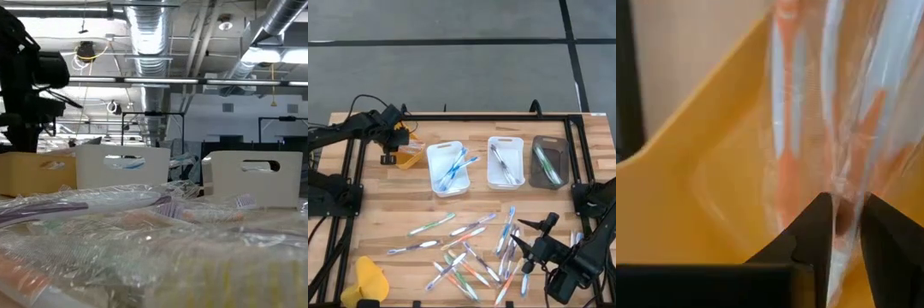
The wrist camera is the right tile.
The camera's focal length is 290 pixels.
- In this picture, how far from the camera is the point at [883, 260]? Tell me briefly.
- 72 mm or so.
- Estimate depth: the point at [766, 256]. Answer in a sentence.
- It's about 61 mm away.
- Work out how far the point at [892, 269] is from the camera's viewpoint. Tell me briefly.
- Close to 67 mm.
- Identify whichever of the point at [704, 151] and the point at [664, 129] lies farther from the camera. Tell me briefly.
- The point at [704, 151], I'd say.
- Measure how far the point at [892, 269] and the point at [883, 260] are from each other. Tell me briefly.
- Close to 5 mm.
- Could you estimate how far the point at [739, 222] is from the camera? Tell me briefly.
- 194 mm.
